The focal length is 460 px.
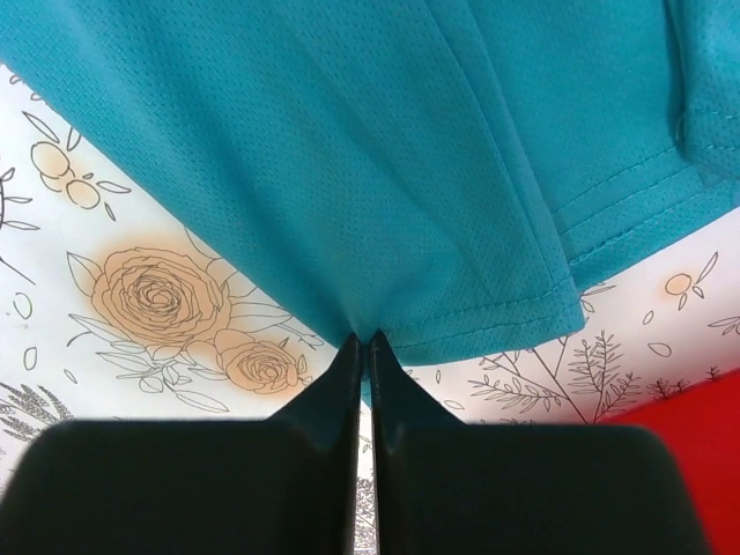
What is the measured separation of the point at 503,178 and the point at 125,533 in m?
0.108

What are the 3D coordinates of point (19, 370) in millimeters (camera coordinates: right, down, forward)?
(-123, 31, 157)

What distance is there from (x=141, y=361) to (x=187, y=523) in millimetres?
144

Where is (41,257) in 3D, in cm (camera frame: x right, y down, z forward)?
(-9.5, -0.7, 13.0)

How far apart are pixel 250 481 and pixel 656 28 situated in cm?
12.0

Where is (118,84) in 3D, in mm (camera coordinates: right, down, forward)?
(-56, -44, 100)

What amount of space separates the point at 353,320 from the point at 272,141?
2.33 inches

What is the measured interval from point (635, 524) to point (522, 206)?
100 millimetres

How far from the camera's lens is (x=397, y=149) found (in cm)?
11.2

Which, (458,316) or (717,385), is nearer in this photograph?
(458,316)

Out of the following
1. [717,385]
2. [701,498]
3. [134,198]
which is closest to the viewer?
[134,198]

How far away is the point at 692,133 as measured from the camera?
0.111 m

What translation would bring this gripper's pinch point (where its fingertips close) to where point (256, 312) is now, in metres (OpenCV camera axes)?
(-0.035, -0.010, -0.005)

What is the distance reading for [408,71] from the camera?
0.327 ft

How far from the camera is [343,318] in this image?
143mm

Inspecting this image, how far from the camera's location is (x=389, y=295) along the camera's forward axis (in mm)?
137

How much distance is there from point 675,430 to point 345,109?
0.159 metres

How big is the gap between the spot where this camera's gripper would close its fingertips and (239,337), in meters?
0.042

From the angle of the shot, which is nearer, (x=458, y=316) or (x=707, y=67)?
(x=707, y=67)

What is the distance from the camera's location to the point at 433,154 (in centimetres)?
11.2

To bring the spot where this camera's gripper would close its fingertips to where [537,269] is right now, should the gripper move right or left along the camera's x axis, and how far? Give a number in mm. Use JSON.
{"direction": "right", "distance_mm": 49}

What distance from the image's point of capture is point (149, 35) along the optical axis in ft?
0.312

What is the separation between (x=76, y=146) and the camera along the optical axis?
111 mm

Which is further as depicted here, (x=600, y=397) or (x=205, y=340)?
(x=600, y=397)

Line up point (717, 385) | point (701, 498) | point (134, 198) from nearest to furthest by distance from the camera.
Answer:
1. point (134, 198)
2. point (701, 498)
3. point (717, 385)

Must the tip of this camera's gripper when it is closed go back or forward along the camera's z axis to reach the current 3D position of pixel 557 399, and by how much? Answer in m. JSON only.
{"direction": "forward", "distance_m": 0.025}

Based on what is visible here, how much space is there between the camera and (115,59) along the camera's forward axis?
9.6 cm
